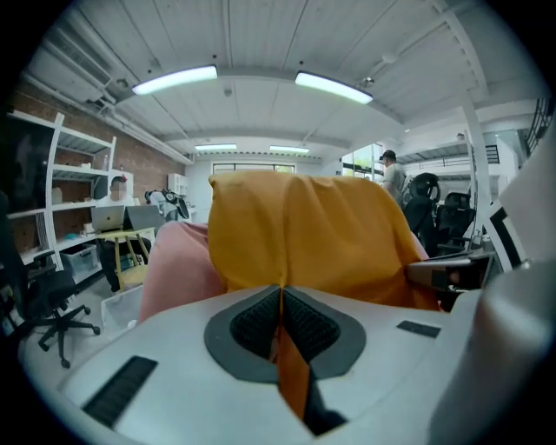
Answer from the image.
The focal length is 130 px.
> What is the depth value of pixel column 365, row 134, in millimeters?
2856 mm
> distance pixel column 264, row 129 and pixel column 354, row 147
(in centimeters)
276 cm
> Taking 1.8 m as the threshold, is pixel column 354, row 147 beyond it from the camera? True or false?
True
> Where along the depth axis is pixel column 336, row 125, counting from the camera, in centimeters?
266 cm
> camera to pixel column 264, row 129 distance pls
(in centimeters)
298 cm
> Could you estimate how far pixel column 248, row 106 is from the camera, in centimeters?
205 cm
